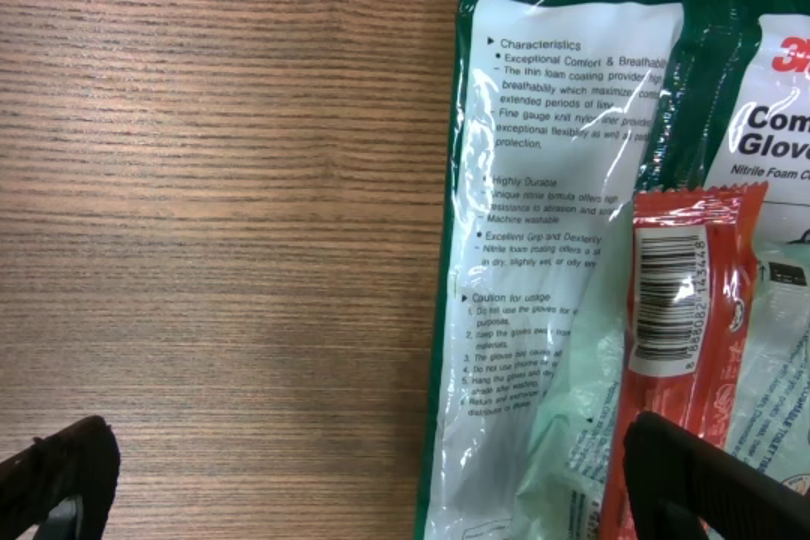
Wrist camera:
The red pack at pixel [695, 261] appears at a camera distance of 99 mm.
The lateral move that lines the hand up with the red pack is 67 mm to the right.
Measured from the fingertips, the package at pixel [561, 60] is 104 mm away.
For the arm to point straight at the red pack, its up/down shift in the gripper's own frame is 31 mm up.
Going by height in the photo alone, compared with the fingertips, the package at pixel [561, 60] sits higher.
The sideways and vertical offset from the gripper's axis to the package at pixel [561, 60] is 49 mm to the right and 66 mm up.
